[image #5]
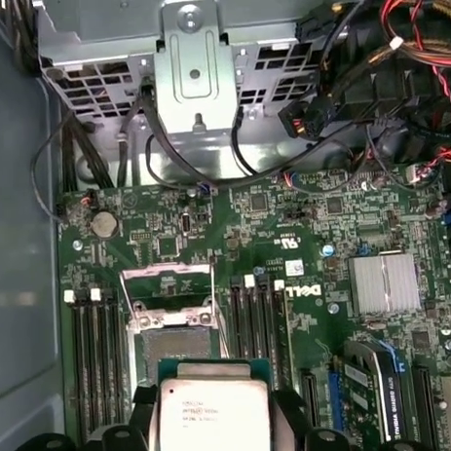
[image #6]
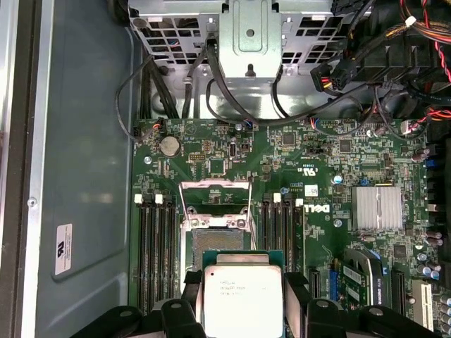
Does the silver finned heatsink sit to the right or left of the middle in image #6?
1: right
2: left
1
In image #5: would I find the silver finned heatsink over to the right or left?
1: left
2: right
2
